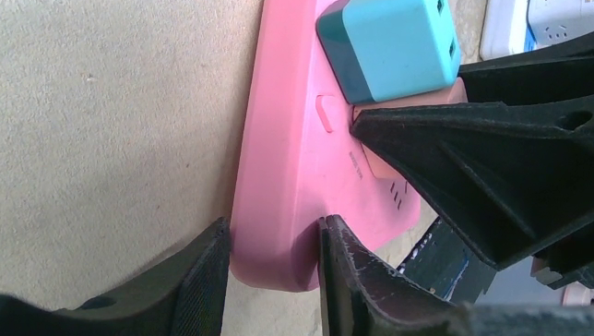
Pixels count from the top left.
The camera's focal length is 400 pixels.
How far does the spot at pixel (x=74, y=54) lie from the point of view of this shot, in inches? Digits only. 5.0
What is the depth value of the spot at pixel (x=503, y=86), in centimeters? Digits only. 15.9
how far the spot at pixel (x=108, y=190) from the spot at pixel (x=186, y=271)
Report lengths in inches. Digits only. 2.6
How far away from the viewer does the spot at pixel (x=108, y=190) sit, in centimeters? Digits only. 13.8
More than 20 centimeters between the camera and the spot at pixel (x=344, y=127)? no
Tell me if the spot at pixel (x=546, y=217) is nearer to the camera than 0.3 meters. yes
